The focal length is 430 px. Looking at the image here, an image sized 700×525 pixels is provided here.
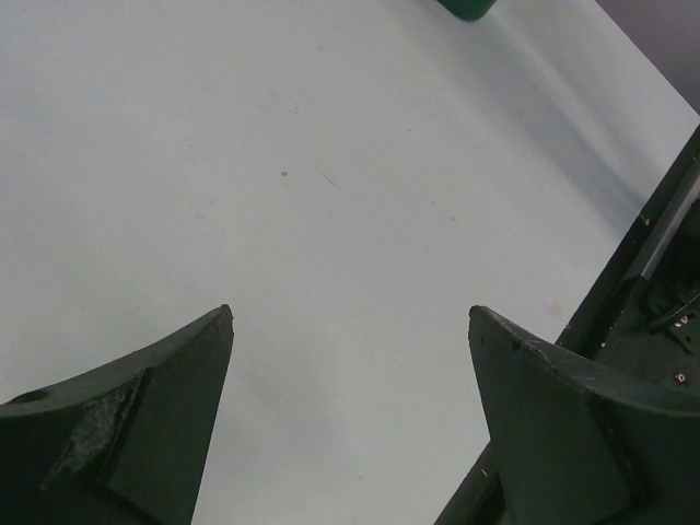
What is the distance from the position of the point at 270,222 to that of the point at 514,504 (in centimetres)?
23.8

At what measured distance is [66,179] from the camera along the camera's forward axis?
26.5 cm

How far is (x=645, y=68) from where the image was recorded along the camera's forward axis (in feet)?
1.807

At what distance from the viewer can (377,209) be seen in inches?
13.32

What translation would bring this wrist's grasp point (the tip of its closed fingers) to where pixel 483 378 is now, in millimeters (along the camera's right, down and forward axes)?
(42, 17, -18)

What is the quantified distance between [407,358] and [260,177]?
16.9 centimetres

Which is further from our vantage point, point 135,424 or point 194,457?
point 194,457

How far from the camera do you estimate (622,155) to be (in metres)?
0.476

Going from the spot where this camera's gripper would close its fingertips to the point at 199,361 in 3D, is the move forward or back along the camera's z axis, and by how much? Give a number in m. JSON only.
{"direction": "back", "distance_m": 0.032}

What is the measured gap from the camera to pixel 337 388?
0.932 feet

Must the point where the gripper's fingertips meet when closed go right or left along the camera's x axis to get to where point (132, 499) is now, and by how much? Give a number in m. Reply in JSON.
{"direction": "left", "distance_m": 0.041}

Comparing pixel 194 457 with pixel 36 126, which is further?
pixel 36 126

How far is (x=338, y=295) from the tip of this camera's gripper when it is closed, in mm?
155

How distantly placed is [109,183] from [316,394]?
191 millimetres

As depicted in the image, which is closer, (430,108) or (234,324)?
(234,324)

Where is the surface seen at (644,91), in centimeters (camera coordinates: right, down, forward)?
(36.7, -22.0, 53.3)

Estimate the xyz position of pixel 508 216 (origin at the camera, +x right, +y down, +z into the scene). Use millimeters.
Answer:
(139, -45, 386)

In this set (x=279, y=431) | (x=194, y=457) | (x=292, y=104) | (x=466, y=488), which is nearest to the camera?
(x=194, y=457)

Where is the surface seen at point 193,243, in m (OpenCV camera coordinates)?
(-0.106, -0.015, 0.280)

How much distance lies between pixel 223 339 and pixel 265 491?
15.6cm

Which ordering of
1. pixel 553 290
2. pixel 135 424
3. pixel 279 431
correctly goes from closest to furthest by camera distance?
pixel 135 424 → pixel 279 431 → pixel 553 290

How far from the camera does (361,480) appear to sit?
272mm

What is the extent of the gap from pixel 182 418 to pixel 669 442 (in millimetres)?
99

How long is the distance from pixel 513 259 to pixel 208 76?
0.952 feet

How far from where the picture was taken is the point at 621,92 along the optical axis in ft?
1.685

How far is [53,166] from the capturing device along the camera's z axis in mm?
264

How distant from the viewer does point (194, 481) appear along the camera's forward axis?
0.114 meters
